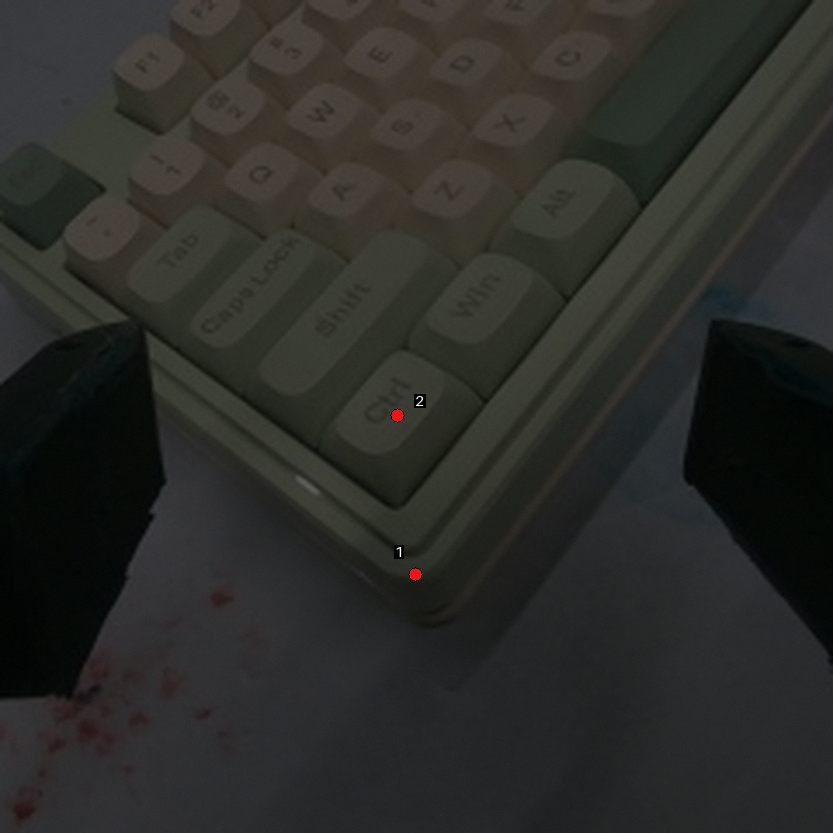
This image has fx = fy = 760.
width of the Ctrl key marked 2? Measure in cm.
The true width of the Ctrl key marked 2 is 2.2 centimetres.
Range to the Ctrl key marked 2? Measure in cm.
From where the picture was taken, the Ctrl key marked 2 is about 11.9 centimetres away.
